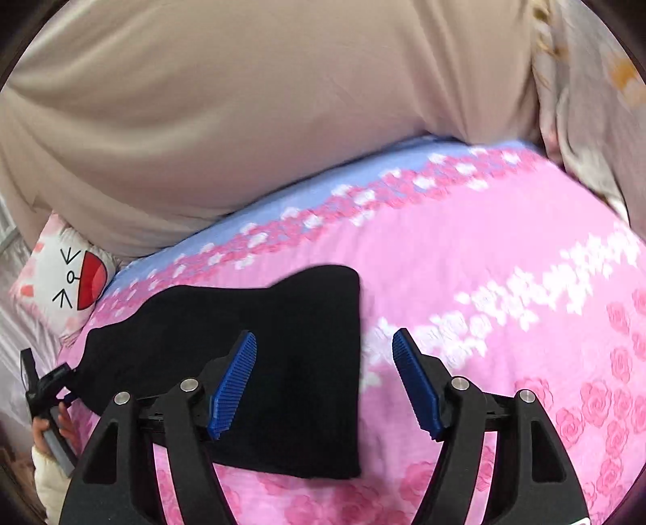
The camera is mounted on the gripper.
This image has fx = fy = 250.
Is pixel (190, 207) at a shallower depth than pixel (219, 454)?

no

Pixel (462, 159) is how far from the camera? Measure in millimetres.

363

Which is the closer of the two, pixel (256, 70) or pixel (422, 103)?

pixel (256, 70)

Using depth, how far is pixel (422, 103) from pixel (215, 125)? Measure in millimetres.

352

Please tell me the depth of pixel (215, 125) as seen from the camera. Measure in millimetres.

322

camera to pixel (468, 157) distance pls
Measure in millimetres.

361

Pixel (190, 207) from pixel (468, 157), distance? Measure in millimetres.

571

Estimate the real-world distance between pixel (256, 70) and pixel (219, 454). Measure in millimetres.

462

